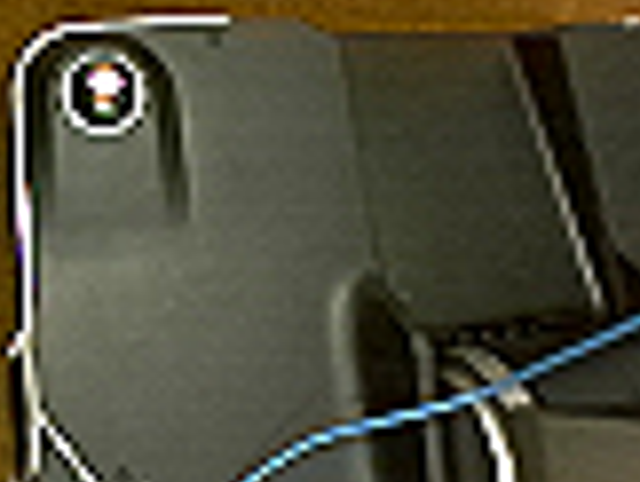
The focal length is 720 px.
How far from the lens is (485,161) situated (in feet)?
1.92

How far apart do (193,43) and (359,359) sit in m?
0.24

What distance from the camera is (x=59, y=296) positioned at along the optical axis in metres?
0.42

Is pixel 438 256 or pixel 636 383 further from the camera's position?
pixel 438 256

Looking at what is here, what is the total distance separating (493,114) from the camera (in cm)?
60.5

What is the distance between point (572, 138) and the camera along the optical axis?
588mm

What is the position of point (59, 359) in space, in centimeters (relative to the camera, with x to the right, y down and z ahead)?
(-15.5, 7.1, 41.6)

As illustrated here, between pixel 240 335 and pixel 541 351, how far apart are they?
7.05 inches

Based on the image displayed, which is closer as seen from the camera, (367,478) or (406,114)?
(367,478)

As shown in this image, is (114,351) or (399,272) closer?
(114,351)

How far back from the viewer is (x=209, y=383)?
1.436 feet

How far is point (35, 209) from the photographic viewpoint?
42.7cm

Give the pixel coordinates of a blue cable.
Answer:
(525, 375)

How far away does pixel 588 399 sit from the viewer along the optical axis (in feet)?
1.36

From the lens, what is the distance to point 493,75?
24.46 inches

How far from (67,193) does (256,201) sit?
0.12 m

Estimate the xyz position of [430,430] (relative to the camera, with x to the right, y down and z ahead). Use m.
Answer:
(0.062, 0.108, 0.423)

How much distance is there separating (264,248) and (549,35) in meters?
0.32
